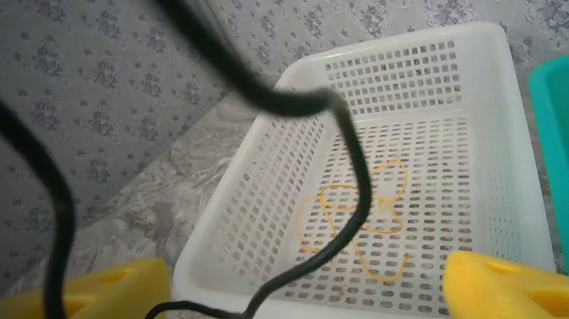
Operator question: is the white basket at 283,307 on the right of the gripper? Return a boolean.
false

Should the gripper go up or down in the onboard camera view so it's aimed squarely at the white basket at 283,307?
down

